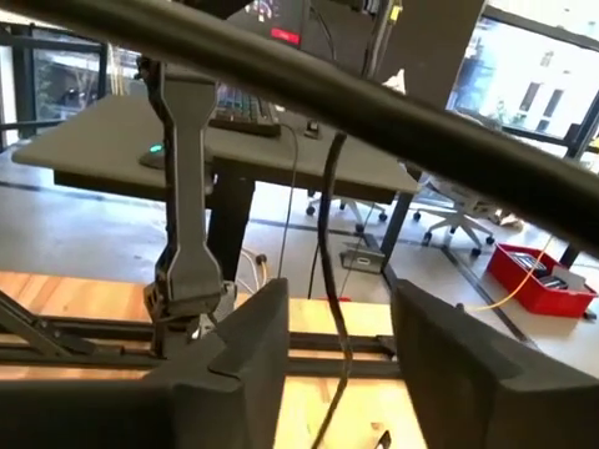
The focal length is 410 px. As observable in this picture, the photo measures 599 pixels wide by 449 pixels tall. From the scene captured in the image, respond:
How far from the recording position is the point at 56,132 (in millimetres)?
845

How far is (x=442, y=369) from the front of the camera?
7.4 centimetres

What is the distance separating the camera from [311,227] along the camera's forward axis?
9.255ft

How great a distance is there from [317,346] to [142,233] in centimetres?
185.4

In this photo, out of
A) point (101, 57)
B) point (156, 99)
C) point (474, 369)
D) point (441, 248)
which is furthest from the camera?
point (441, 248)

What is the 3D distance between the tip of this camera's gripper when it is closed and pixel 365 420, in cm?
50.6

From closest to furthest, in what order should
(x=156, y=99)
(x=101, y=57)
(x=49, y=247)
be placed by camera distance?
(x=156, y=99)
(x=49, y=247)
(x=101, y=57)

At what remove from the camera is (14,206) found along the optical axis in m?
2.184

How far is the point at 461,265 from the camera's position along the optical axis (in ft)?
9.286

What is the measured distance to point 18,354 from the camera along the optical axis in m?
0.503

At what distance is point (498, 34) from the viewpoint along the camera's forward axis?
3.310m

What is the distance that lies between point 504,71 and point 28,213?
12.136 ft

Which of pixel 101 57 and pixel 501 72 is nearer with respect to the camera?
pixel 101 57

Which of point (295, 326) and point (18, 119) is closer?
point (295, 326)

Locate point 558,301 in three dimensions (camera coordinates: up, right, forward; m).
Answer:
(-0.471, 1.588, 2.429)

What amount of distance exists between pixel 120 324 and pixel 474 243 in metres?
3.097

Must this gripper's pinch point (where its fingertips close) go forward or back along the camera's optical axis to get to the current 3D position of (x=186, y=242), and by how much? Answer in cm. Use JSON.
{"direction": "forward", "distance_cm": 38.1}

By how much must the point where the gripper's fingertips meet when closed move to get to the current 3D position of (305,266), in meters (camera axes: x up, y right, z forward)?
(-0.225, 0.023, 2.247)

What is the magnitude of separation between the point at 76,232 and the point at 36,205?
36.9cm

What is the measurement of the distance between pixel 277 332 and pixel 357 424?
0.520 meters

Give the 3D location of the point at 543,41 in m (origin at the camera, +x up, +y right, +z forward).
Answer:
(1.546, 2.063, 3.351)

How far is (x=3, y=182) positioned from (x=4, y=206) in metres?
0.310

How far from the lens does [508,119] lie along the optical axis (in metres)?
3.620

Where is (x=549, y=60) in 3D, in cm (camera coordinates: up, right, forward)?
(141.5, 215.9, 341.8)

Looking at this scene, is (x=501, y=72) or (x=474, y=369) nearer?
(x=474, y=369)

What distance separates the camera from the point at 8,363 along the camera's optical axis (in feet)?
1.649

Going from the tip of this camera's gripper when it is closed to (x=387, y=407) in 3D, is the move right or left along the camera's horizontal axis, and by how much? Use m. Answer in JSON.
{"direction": "right", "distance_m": 0.113}
